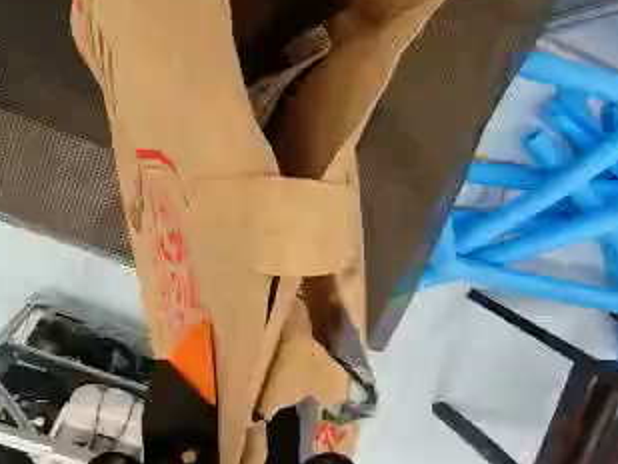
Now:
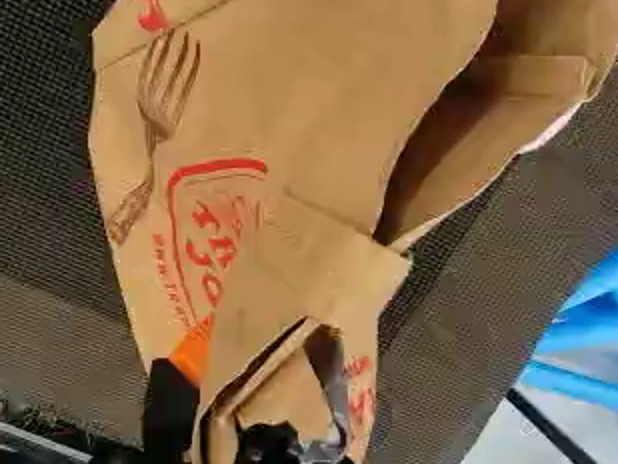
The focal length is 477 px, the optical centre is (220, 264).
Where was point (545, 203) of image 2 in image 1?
[456, 32]
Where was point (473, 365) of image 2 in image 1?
[421, 178]
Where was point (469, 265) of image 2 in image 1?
[404, 89]
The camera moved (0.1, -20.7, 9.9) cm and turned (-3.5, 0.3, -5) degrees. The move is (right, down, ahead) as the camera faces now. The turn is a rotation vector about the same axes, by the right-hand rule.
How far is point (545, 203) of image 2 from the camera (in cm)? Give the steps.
In image 1: (456, 32)
Lens distortion: small
With the camera's turn undone = (456, 32) rotated by (3.5, -0.3, 5) degrees = (481, 18)
Shift in y = 18 - 203 = -185 px
Pixels from centre = 18 - 264 = -246 px
Depth = (focal length · move down - pixels from centre · move ahead) / shift = (477 · (-20.7) - (-246) · 9.9) / (-185) = (-9873.9 - (-2435.4)) / (-185) = -7438.5 / (-185) = 40.2 cm
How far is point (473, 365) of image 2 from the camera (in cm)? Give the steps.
In image 1: (421, 178)
Lens distortion: small
With the camera's turn undone = (421, 178) rotated by (3.5, -0.3, 5) degrees = (428, 166)
Shift in y = 166 - 365 = -199 px
Pixels from centre = 166 - 264 = -98 px
Depth = (focal length · move down - pixels from centre · move ahead) / shift = (477 · (-20.7) - (-98) · 9.9) / (-199) = (-9873.9 - (-970.2)) / (-199) = -8903.7 / (-199) = 44.7 cm
